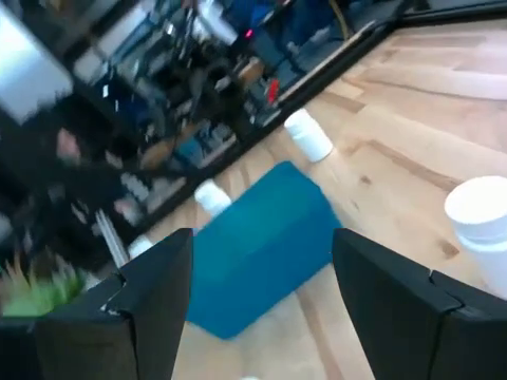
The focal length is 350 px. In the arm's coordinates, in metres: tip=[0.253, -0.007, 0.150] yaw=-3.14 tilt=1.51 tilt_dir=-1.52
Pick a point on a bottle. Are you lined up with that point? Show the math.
Bottle: pixel (499, 238)
Going straight down, the gripper lands: below the picture
Offset right in the picture ≈ 0.068 m
Offset up in the picture ≈ 0.060 m
Picture right, in the arm's axes = (cos(yaw), sin(yaw)) = (cos(-3.14), sin(-3.14)) = (-1.000, -0.002)
Picture up, in the arm's axes = (-sin(yaw), cos(yaw)) = (0.002, -1.000)
Move = offset right × picture right + offset up × picture up = 0.068 × (-1.000, -0.002) + 0.060 × (0.002, -1.000) = (-0.068, -0.060) m
Target = tip + move = (0.253, -0.007) + (-0.068, -0.060) = (0.185, -0.067) m
Length of the move = √((-0.068)² + (-0.060)²) = 0.091 m
Lined up (within 0.02 m)? 0.091 ≥ 0.02, so no
